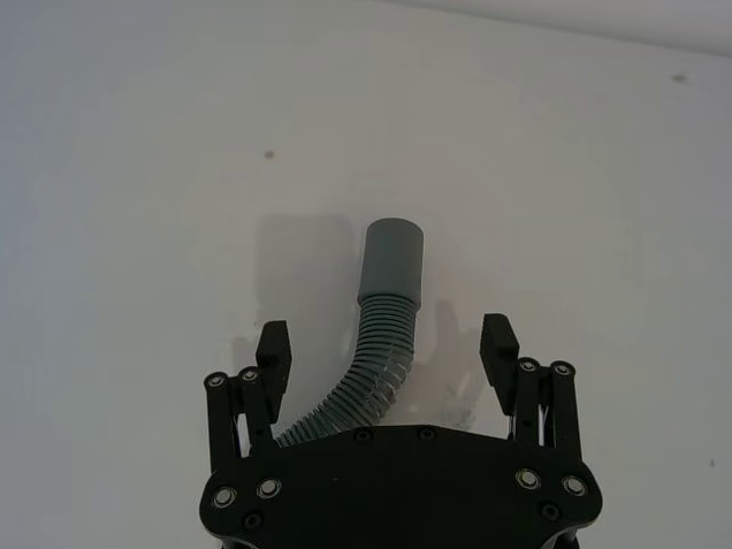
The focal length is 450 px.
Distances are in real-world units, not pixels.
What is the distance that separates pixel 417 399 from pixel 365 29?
272mm

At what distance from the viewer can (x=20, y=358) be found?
0.221 meters

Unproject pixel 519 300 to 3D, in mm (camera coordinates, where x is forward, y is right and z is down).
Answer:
(237, 81, 14)

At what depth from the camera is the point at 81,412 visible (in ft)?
0.688

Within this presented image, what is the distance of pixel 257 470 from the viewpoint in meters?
0.108

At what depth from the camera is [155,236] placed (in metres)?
0.257

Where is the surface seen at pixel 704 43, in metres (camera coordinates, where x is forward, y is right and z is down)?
(0.324, 0.246, -0.168)

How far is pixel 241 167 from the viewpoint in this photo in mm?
280

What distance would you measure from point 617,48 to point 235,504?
1.240ft

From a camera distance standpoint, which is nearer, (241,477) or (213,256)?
(241,477)

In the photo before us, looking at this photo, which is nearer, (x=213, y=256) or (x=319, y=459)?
(x=319, y=459)

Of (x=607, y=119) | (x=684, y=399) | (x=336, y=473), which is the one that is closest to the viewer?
(x=336, y=473)

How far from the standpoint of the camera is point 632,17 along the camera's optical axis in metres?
0.326

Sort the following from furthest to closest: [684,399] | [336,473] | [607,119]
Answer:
[607,119] > [684,399] > [336,473]

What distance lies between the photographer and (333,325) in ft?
0.763

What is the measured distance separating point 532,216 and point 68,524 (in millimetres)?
269

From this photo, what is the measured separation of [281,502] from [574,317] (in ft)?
0.609

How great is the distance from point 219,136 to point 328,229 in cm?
10.1

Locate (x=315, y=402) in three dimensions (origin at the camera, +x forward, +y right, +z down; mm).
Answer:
(214, -24, 60)

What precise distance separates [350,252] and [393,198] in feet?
0.148

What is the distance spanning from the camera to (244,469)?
0.108m

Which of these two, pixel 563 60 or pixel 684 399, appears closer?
pixel 684 399

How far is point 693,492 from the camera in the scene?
0.192m
